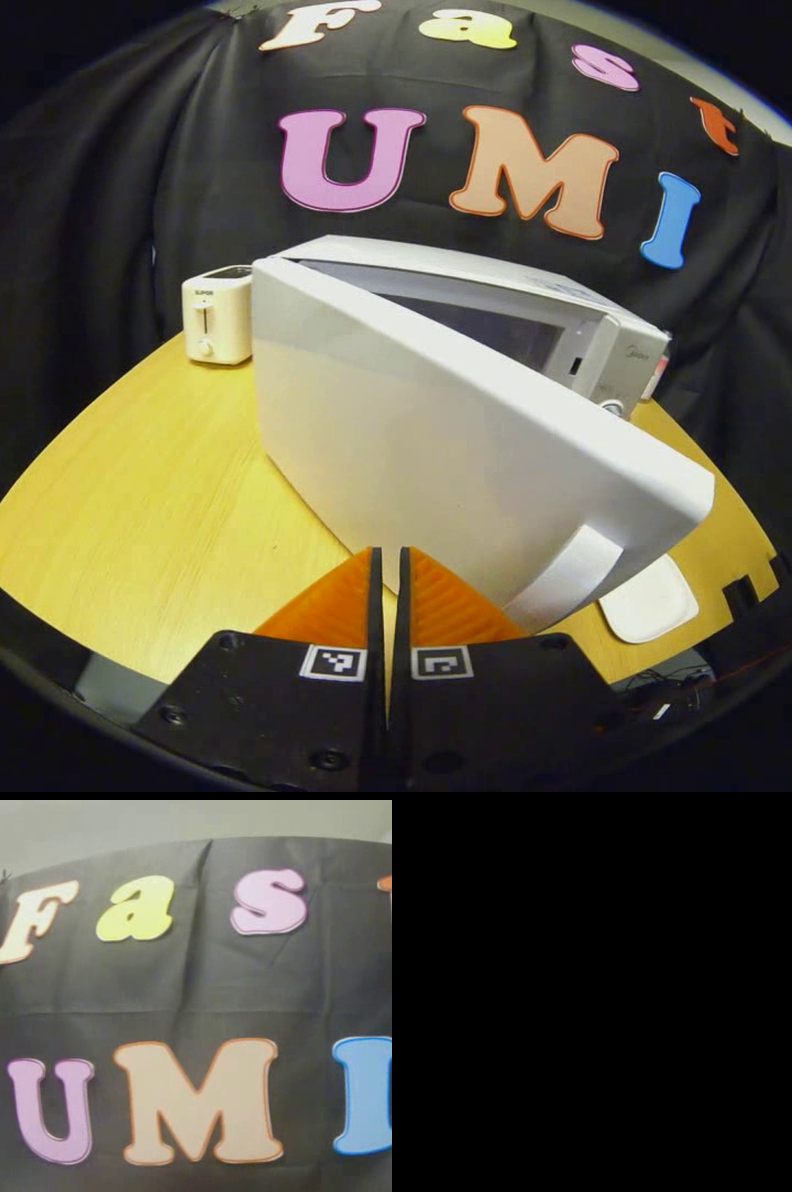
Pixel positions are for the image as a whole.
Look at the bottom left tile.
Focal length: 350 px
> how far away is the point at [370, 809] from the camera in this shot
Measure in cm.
About 181.1 cm.
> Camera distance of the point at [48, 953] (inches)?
Approximately 37.9 in.
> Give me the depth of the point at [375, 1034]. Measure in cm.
Maybe 74.5 cm.
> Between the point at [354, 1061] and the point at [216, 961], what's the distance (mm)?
I get 440 mm.
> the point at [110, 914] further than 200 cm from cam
No.
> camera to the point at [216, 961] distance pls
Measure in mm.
Close to 871 mm.
